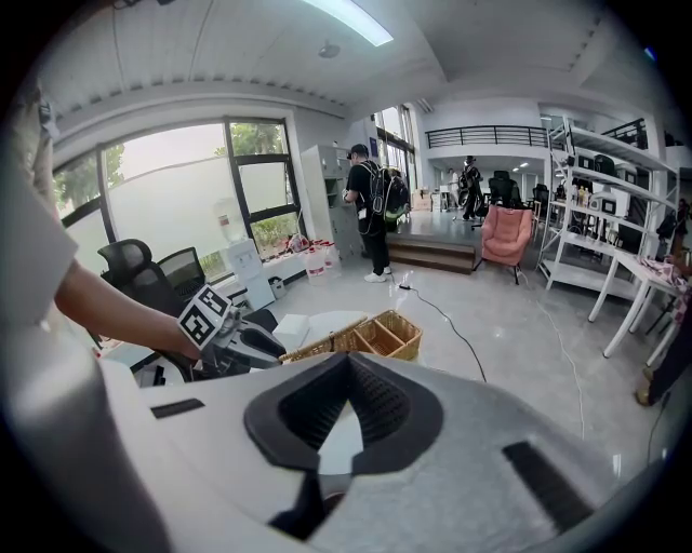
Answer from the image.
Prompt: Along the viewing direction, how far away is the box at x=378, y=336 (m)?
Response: The box at x=378, y=336 sits 0.431 meters from the camera.

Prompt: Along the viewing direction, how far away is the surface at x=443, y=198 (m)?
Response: The surface at x=443, y=198 sits 5.134 meters from the camera.

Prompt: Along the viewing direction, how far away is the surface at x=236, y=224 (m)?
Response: The surface at x=236, y=224 sits 1.511 meters from the camera.

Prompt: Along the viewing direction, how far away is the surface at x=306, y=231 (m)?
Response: The surface at x=306, y=231 sits 2.764 meters from the camera.

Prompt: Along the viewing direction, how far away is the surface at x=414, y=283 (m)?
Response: The surface at x=414, y=283 sits 1.893 meters from the camera.

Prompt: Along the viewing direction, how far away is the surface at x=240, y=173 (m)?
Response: The surface at x=240, y=173 sits 1.813 meters from the camera.

